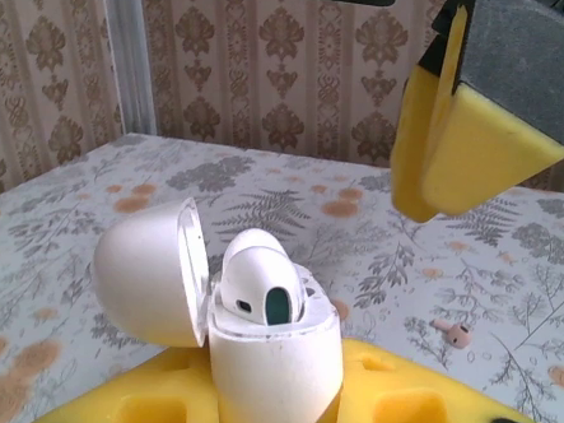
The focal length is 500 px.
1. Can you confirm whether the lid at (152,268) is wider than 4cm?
no
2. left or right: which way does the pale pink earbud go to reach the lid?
left
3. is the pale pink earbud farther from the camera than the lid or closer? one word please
farther
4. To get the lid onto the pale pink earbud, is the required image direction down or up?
down
